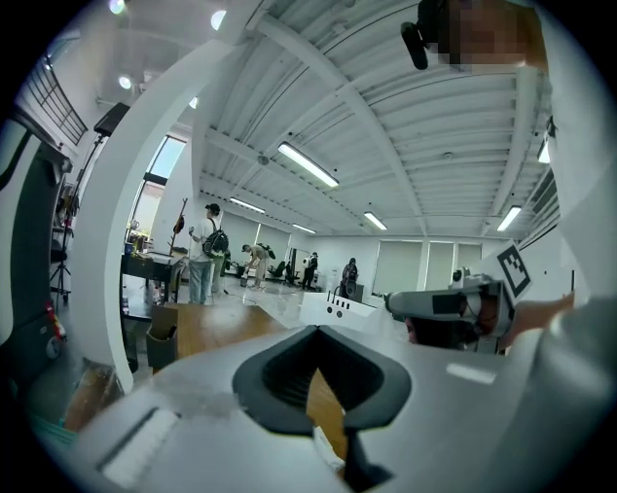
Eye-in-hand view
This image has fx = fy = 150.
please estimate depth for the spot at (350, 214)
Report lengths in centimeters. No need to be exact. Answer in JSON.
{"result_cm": 400}
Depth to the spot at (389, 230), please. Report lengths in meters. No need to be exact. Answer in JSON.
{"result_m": 4.27}
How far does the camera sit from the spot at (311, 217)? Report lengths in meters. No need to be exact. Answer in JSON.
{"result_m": 4.92}
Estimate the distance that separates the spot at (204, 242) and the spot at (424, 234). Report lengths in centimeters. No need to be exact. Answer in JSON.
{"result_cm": 516}
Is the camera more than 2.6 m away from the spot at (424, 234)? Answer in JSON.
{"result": true}
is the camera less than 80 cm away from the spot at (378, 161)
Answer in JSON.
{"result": false}
